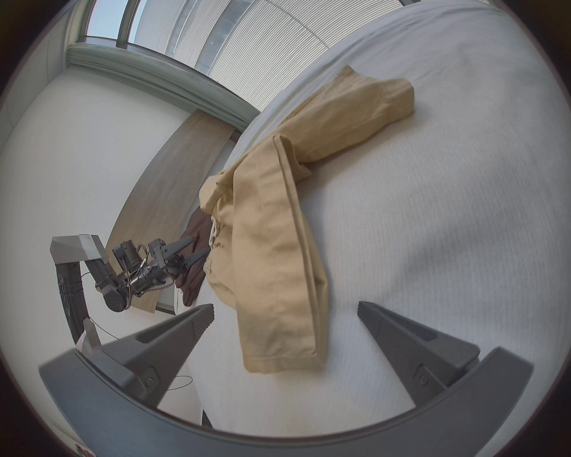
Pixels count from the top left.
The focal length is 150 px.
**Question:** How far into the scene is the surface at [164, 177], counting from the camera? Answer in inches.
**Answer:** about 32.0 in

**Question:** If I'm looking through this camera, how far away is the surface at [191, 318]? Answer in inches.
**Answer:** about 2.6 in

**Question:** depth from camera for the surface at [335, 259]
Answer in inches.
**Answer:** about 4.0 in

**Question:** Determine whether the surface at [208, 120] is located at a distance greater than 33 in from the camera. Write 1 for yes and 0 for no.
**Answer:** 1

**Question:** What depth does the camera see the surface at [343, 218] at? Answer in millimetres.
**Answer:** about 108 mm

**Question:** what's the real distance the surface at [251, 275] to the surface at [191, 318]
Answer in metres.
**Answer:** about 0.046 m

